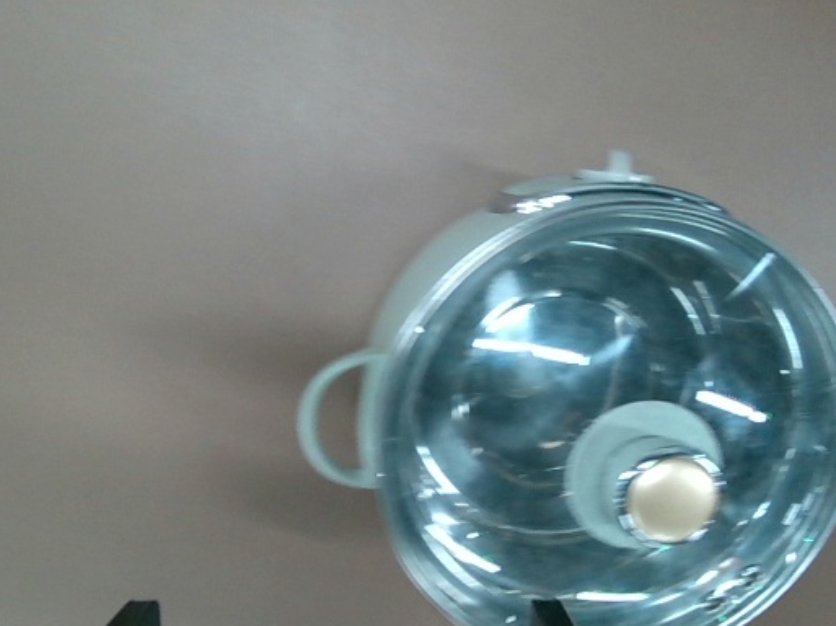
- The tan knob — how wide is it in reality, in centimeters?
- Roughly 3.9cm.
